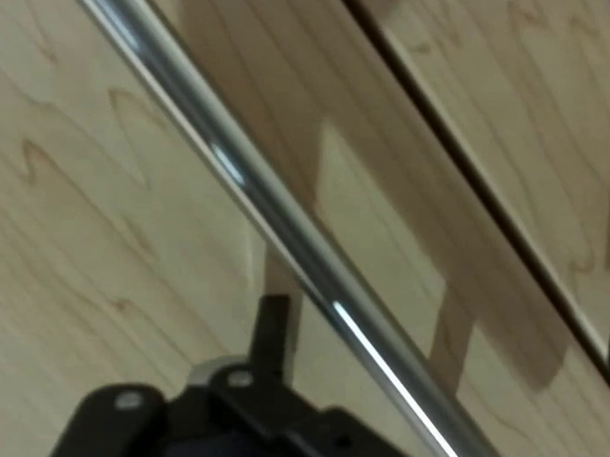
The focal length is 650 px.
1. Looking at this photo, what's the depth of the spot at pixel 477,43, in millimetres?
~165 mm
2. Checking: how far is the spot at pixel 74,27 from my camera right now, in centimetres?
~15.5 cm
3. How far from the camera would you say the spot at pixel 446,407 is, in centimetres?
~14.6 cm
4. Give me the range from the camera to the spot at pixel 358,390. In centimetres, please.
~17.0 cm
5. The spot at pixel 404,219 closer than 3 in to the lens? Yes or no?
no
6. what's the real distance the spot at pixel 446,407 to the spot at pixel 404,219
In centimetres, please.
~4.9 cm
